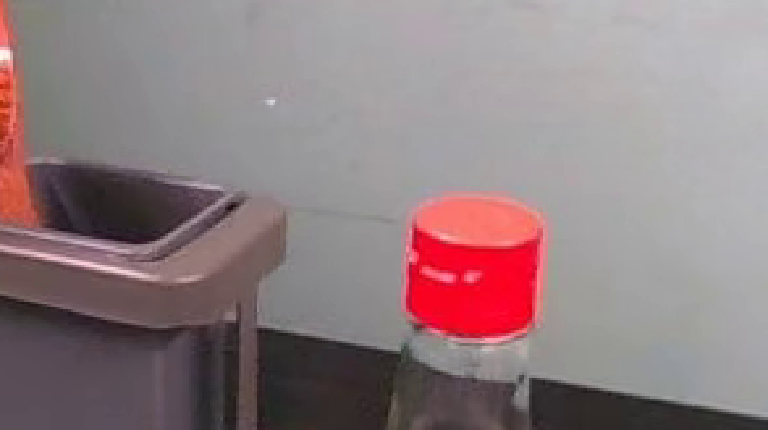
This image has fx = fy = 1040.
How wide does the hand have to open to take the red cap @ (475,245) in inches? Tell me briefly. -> Maybe 1.1 in.
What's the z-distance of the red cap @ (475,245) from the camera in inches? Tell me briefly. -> It's about 8.1 in away.
